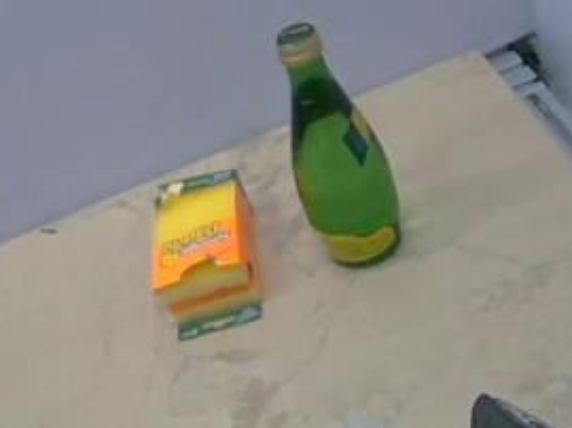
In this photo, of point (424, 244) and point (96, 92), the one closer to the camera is point (424, 244).
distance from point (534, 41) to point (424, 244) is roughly 281 mm
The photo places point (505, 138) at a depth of 694 mm.
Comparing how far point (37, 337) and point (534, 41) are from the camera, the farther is point (534, 41).
